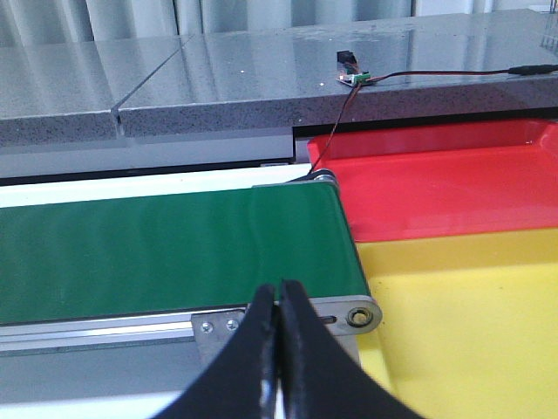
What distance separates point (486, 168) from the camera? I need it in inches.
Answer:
21.0
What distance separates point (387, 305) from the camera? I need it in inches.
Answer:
13.5
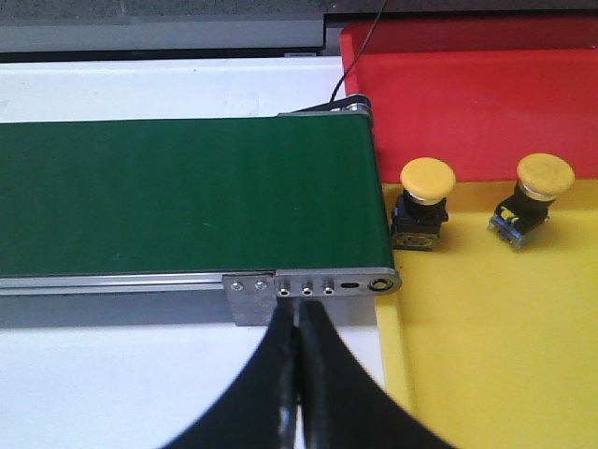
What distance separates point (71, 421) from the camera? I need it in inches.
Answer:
12.0
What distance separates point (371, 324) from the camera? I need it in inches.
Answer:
13.5
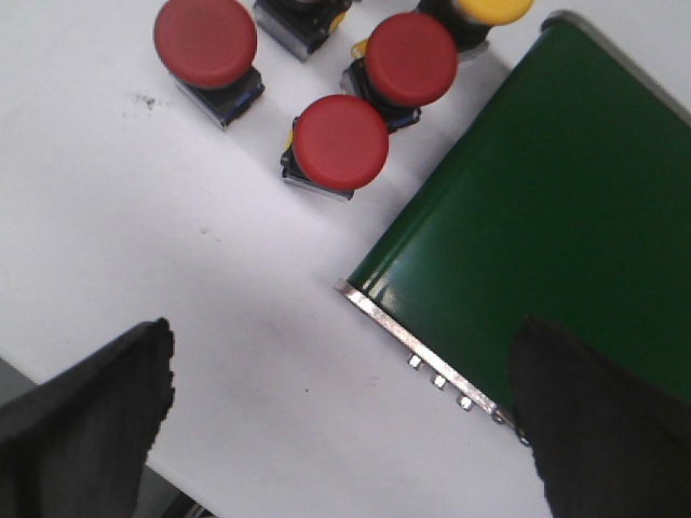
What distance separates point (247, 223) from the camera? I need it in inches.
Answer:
10.8
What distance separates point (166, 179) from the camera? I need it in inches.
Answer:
10.6
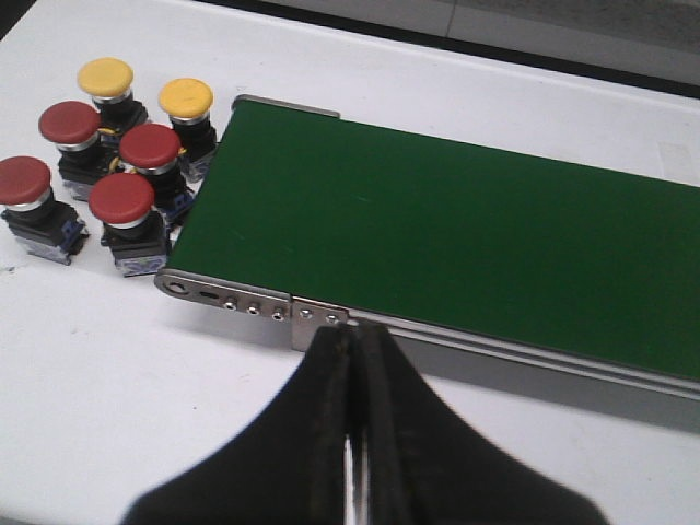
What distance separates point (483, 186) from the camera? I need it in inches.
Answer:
14.5
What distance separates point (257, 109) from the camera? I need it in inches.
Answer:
15.3
